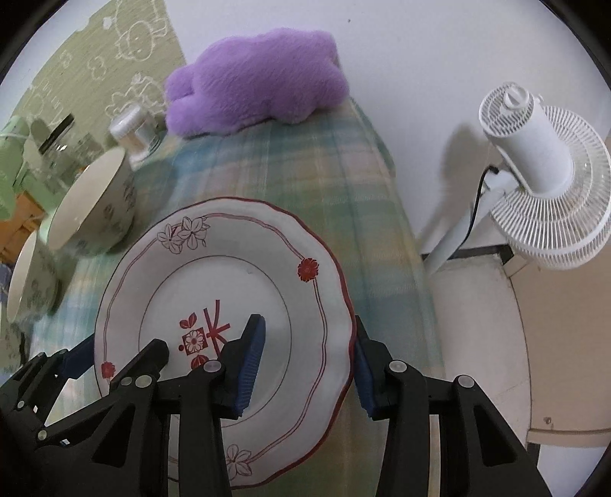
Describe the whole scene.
A robot gripper is at a decorated plate on a table covered with a checked cloth. A soft purple object lies near the far edge of the table, and bowls and small containers are on the left. A white fan stands beside the table on the right, in front of a pale wall.
Estimate the true distance between the purple plush toy @ (259,84) and the spot at (427,151). In millimetres, please. Reply in plain English.
Just about 352 mm.
Determine whether the spot at (175,313) is located at a distance greater than 300 mm from the camera. Reply YES or NO.
NO
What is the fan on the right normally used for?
Moving air to cool people
quick check: the white plate @ (229,275) or the spot at (427,151) closer to cam? Reply in plain English.
The nearer one is the white plate @ (229,275).
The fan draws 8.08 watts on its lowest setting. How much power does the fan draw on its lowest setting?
The fan draws 8.08 watts on its lowest setting.
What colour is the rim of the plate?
Dark red
